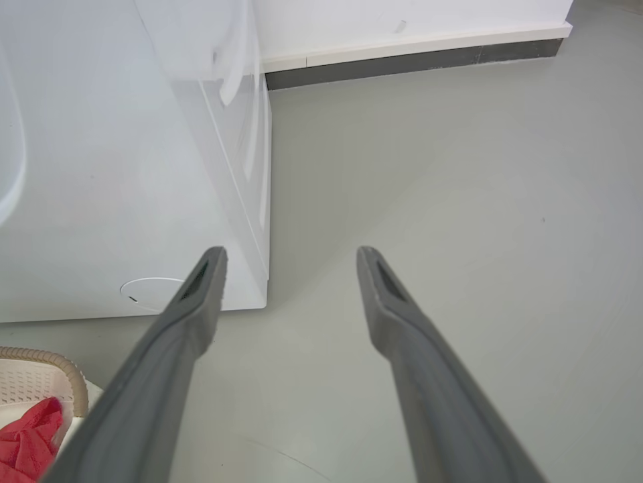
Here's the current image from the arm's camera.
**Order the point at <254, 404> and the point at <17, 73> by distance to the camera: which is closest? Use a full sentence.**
Between the point at <254, 404> and the point at <17, 73>, the one more in the foreground is the point at <17, 73>.

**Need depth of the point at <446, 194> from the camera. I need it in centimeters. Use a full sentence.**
The z-distance from the camera to the point at <446, 194> is 58.5 cm.

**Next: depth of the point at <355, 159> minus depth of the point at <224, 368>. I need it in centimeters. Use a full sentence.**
Relative to the point at <224, 368>, the point at <355, 159> is further back by 21.2 cm.

